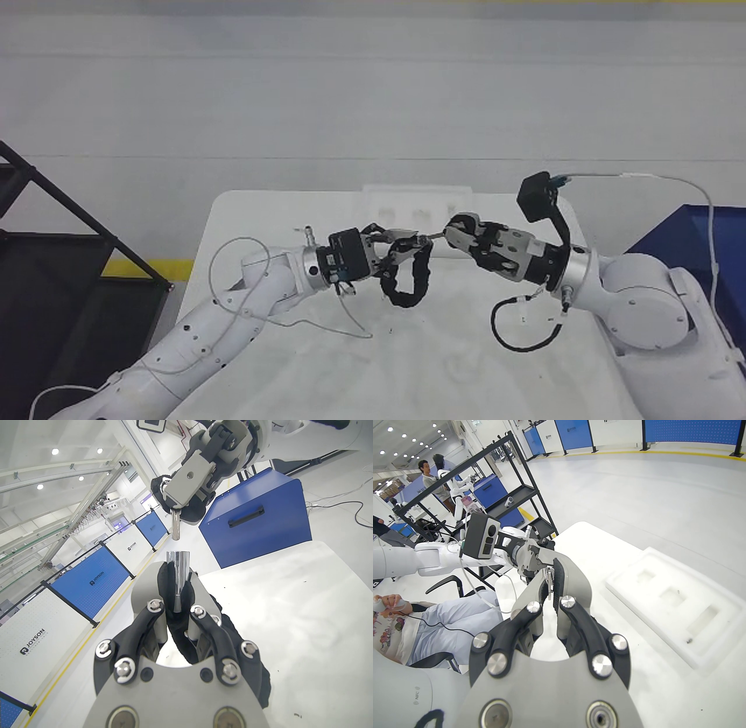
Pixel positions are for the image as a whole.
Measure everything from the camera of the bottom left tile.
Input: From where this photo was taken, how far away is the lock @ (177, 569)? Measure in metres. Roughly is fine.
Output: 0.12
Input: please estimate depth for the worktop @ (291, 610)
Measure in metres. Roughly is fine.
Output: 0.35
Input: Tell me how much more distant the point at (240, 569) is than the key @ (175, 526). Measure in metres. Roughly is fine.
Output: 0.47
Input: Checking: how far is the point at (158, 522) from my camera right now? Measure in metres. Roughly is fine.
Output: 5.41
